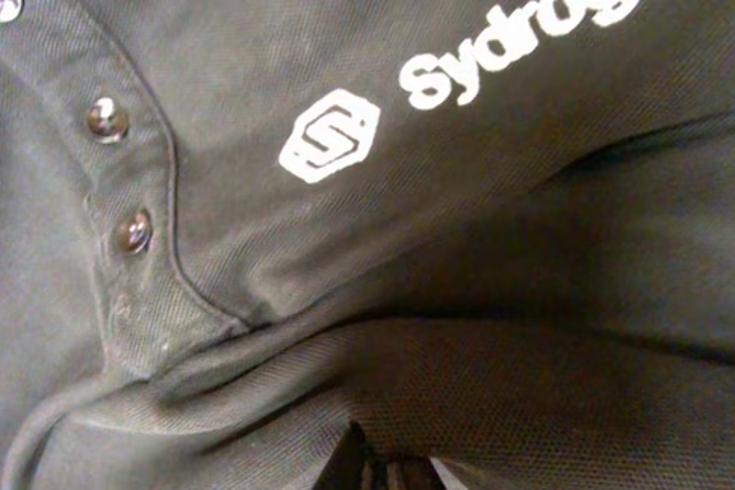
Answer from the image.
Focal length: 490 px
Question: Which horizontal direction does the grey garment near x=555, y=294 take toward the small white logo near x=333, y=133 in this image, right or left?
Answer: Left.

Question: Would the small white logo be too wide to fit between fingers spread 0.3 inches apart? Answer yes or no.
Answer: Yes.

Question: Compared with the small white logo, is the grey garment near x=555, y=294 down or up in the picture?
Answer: Down.

